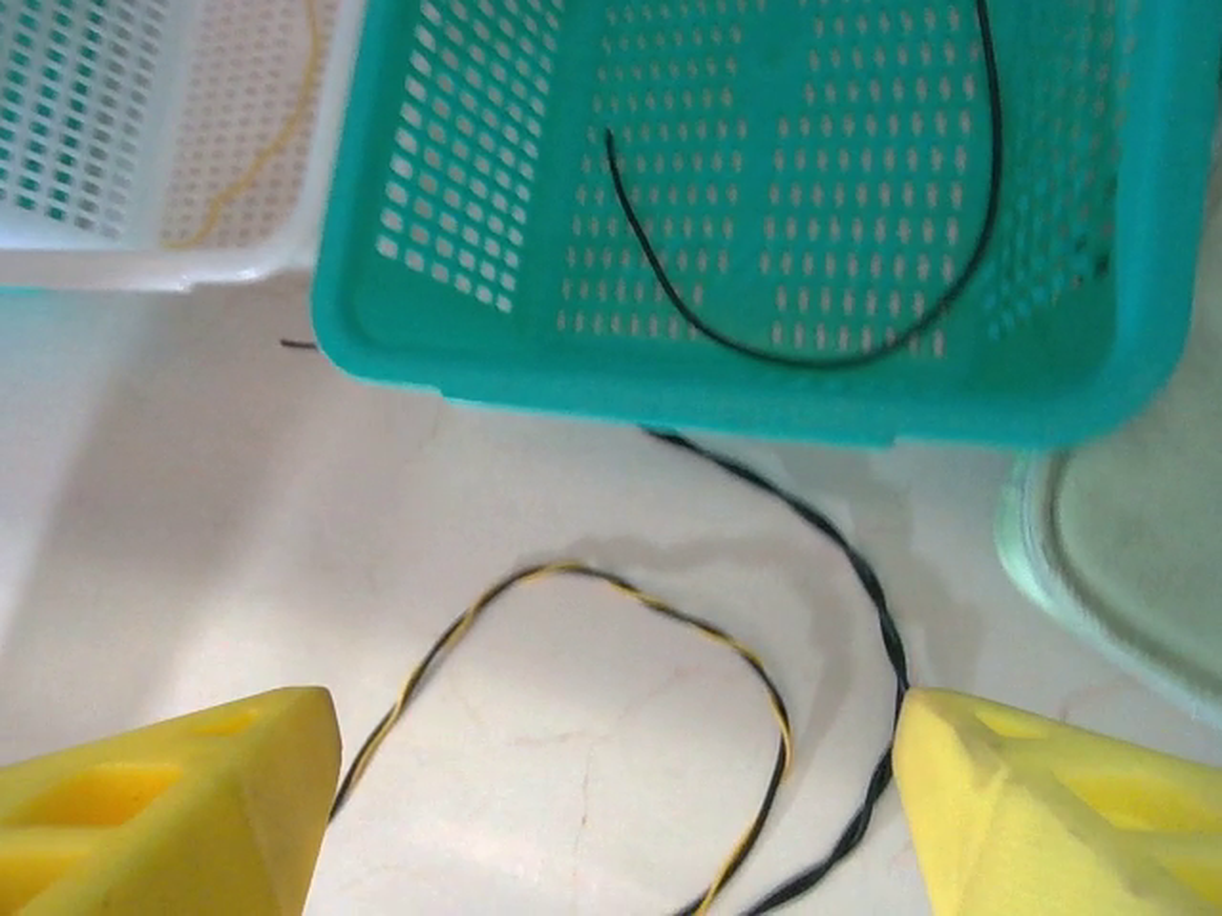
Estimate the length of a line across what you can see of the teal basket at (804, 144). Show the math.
Real span: about 26.0 cm
Edge pixels: (327, 223), (1200, 223)
Apparent span = 1200 - 327 = 873 px
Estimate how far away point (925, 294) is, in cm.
29.4
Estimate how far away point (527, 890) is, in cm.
32.2
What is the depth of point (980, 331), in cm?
28.2
